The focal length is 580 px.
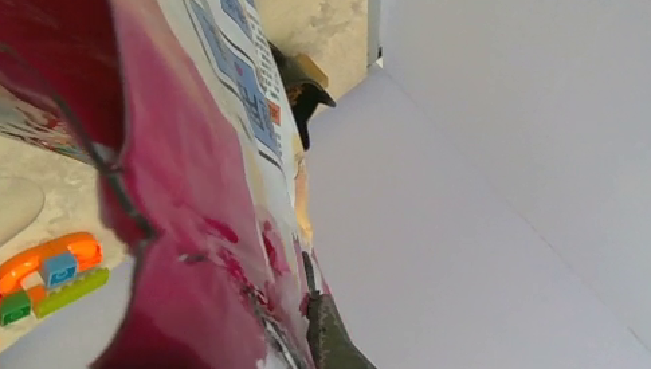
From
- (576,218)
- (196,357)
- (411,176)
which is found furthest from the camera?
(411,176)

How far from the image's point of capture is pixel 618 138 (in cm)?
53.3

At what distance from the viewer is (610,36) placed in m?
0.46

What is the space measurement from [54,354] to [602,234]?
0.74m

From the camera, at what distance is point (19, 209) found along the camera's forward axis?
0.56 metres

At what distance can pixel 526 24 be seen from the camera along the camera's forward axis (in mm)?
534

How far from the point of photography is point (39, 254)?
62.8 centimetres

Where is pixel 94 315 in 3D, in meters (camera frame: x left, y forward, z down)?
(0.325, 0.813, 0.186)

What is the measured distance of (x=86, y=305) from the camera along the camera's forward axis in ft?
2.68

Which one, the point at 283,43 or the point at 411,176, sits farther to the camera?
the point at 411,176

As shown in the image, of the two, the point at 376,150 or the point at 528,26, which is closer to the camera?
the point at 528,26

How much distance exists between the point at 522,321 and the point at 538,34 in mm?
419

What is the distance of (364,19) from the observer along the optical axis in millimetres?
719

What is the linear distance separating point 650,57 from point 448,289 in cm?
44.4

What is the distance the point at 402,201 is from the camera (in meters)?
0.84

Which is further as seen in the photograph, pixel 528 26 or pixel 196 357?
pixel 528 26

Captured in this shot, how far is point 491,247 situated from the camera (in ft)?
2.67

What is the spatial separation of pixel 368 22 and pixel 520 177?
0.28 m

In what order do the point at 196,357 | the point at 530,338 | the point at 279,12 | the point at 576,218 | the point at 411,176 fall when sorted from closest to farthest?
the point at 196,357, the point at 279,12, the point at 576,218, the point at 530,338, the point at 411,176

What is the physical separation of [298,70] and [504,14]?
0.721ft

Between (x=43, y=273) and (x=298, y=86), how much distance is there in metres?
0.35

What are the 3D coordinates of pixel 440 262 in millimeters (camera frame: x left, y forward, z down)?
(-164, 811, 110)

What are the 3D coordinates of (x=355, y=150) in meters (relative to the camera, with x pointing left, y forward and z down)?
(-0.045, 0.867, -0.050)
